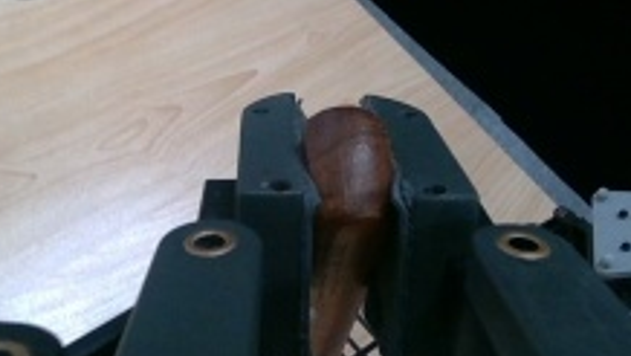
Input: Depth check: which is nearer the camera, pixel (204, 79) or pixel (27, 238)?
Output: Between pixel (27, 238) and pixel (204, 79), the nearer to the camera turns out to be pixel (27, 238).
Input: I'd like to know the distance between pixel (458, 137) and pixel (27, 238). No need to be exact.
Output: Measured in 3D, the distance from pixel (458, 137) to pixel (27, 238) is 322 mm.
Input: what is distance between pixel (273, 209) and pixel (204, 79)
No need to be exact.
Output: The 3D distance between pixel (273, 209) and pixel (204, 79) comes to 334 mm.
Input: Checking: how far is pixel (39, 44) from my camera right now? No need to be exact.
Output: Pixel (39, 44) is at a depth of 357 mm.
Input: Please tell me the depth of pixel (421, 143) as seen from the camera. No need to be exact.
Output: Pixel (421, 143) has a depth from the camera of 99 mm.
